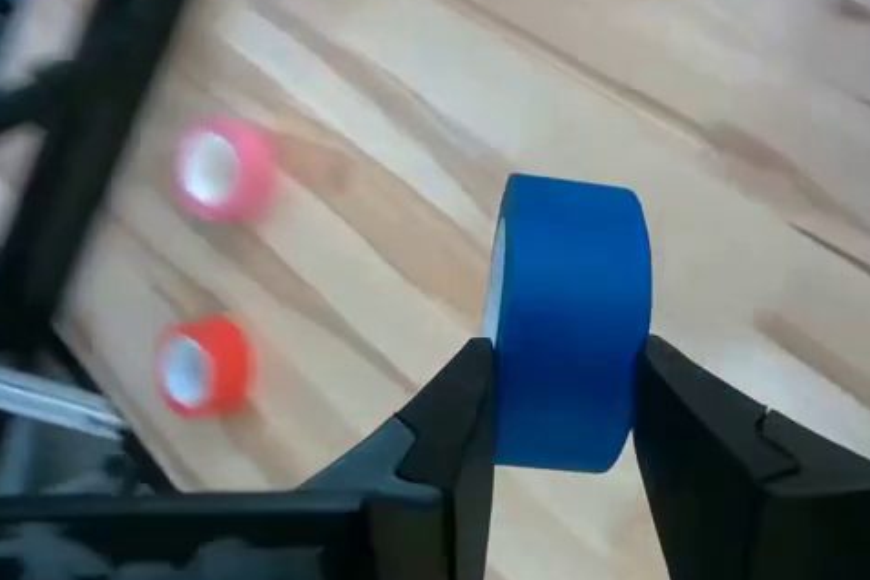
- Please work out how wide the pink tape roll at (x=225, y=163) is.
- 0.063 m
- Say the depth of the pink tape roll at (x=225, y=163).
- 0.355 m
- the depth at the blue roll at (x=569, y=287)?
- 0.098 m
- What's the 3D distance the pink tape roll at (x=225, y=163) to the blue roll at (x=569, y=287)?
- 0.324 m
